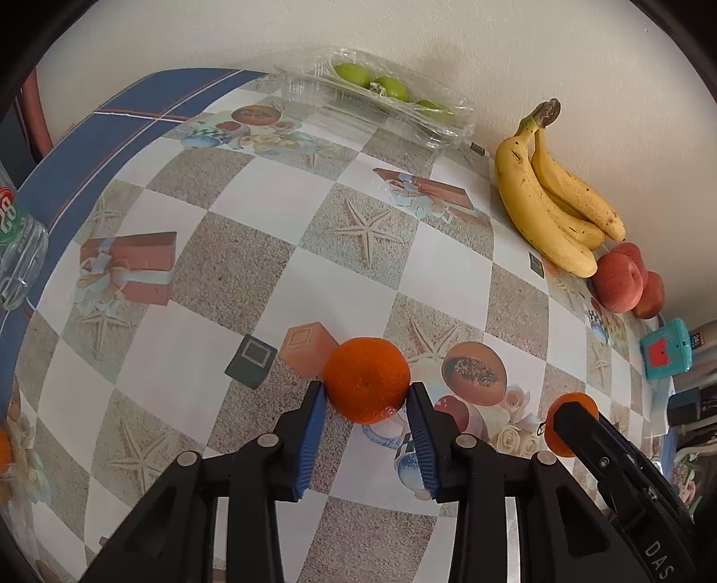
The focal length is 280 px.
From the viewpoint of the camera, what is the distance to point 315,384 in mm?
114

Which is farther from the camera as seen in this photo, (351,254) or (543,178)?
(543,178)

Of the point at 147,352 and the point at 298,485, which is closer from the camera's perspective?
the point at 298,485

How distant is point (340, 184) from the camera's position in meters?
0.18

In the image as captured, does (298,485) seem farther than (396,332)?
No

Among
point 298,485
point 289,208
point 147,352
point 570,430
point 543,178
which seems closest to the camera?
point 298,485

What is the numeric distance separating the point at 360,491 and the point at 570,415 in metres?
0.11

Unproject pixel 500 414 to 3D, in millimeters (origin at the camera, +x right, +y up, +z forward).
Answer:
(89, -64, 154)

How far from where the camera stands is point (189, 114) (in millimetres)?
183

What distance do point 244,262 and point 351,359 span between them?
0.281 feet

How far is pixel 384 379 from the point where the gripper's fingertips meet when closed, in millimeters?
24

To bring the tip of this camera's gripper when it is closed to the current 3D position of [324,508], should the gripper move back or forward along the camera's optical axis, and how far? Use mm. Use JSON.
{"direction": "back", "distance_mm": 19}

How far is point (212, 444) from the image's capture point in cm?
10.9

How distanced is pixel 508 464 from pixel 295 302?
125mm

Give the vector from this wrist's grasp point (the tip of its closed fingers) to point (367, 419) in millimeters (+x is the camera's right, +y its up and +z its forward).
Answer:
(2, -10, -17)

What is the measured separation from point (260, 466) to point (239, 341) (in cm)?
7.9

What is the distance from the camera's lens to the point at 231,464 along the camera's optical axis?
0.07 metres

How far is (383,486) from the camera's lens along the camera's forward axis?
0.12 m

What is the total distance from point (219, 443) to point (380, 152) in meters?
0.25

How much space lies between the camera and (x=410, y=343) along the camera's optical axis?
155 mm

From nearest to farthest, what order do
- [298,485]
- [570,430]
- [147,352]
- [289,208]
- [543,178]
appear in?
[298,485], [570,430], [147,352], [289,208], [543,178]

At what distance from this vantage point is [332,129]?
21.3 centimetres

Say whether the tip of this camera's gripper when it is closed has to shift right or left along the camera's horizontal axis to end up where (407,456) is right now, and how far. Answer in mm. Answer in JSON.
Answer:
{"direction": "right", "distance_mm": 24}

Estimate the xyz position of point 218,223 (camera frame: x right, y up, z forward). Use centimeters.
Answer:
(-8.9, 5.7, 14.6)

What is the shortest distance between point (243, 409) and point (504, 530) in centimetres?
12.0

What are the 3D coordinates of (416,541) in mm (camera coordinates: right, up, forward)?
(29, -126, 114)

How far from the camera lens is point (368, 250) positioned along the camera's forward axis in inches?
6.59
